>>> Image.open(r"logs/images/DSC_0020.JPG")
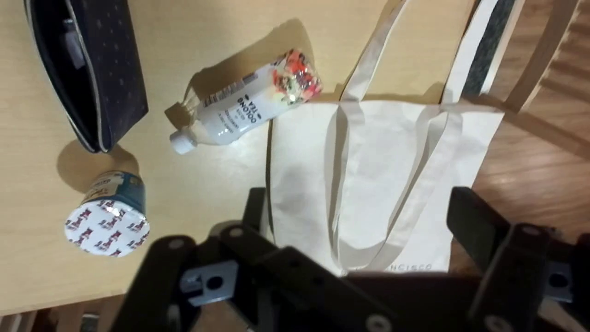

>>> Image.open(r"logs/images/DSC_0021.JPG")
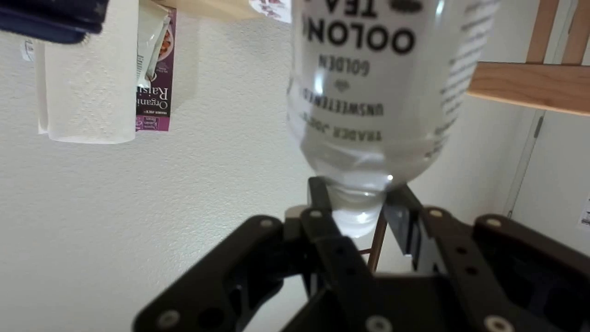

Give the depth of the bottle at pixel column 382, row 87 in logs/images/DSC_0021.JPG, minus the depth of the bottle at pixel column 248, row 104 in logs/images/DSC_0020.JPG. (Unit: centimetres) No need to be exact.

-30 cm

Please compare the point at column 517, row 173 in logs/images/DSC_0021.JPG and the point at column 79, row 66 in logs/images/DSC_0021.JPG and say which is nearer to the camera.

the point at column 79, row 66 in logs/images/DSC_0021.JPG

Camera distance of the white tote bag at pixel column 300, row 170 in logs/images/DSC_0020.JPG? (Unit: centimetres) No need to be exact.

54 cm

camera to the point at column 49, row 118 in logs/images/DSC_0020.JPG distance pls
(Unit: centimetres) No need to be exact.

43 cm

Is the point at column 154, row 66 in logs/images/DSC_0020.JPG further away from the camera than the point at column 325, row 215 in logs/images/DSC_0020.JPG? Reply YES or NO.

NO

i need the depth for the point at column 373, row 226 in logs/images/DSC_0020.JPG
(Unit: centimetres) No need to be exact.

59 cm

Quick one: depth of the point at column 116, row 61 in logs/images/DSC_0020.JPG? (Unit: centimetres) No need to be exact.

35 cm

